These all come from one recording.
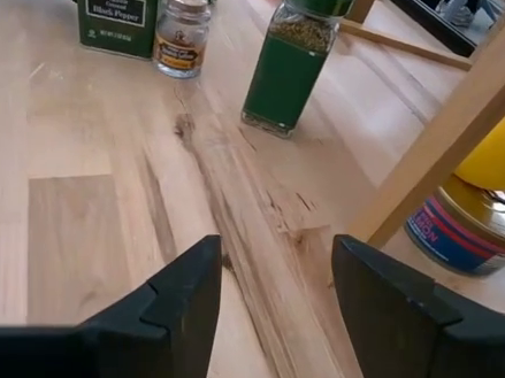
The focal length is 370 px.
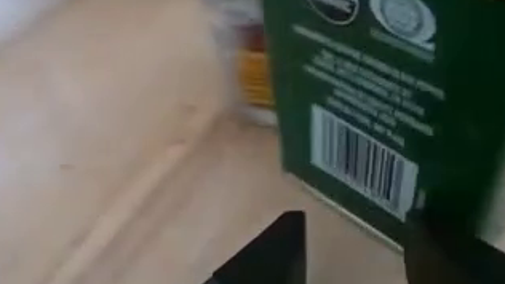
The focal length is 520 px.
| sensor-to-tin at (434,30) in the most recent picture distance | 72 millimetres |
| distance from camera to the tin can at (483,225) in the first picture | 214 millimetres |
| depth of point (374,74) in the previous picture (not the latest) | 418 millimetres |
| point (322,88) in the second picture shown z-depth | 99 millimetres |
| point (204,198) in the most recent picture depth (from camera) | 139 millimetres |
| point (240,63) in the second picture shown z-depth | 138 millimetres |
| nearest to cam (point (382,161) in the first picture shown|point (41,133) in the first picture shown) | point (41,133) in the first picture shown |
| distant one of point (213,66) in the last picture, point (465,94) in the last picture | point (213,66) in the last picture |
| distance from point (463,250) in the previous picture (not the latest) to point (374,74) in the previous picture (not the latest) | 252 millimetres |
